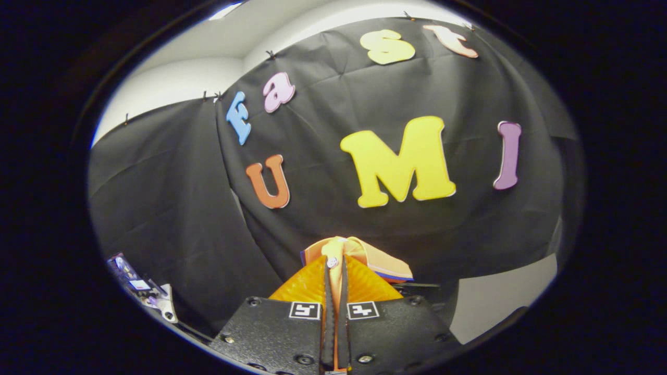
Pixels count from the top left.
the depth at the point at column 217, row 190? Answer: Roughly 88.2cm from the viewpoint.
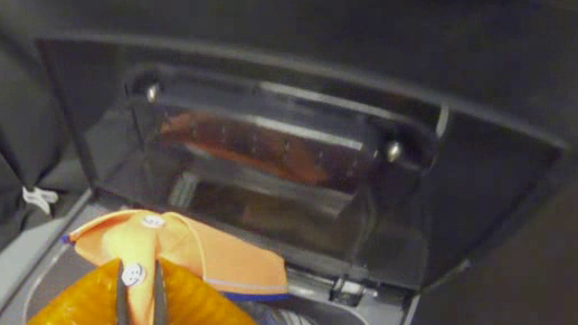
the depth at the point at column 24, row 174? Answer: Roughly 91.9cm from the viewpoint.
